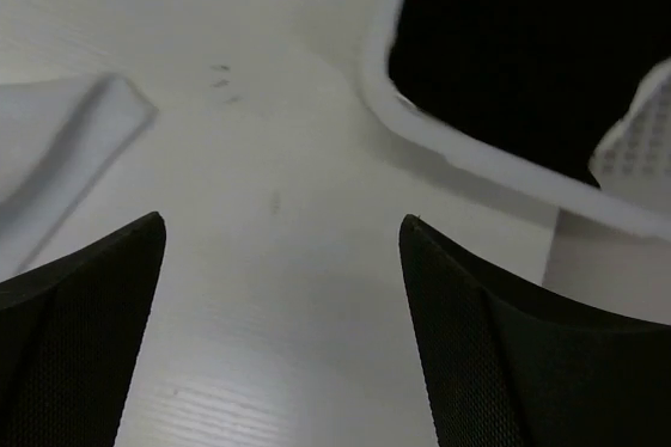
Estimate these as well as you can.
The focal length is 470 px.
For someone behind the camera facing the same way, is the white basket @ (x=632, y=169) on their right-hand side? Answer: yes
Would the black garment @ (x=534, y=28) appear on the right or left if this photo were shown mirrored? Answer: left
